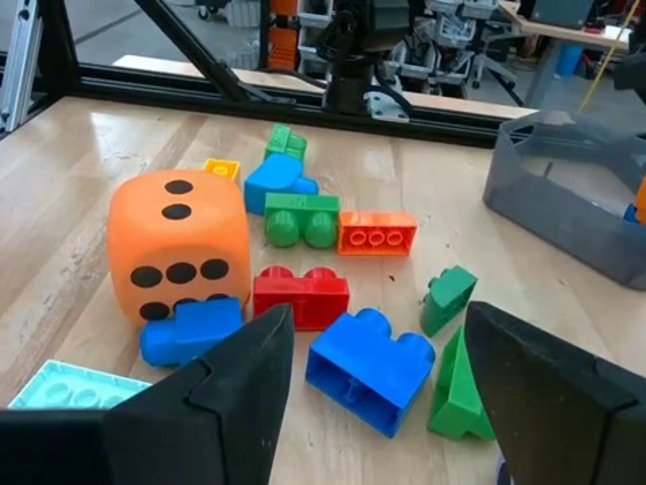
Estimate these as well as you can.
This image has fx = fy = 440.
If you use the orange die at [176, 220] as a reference, is the blue block at [368, 369] on the left or the right in the photo?
(A) left
(B) right
=> (B)
When the orange die is moved to the blue block at [368, 369], is the motion up or down in the image?
(A) down
(B) up
=> (A)
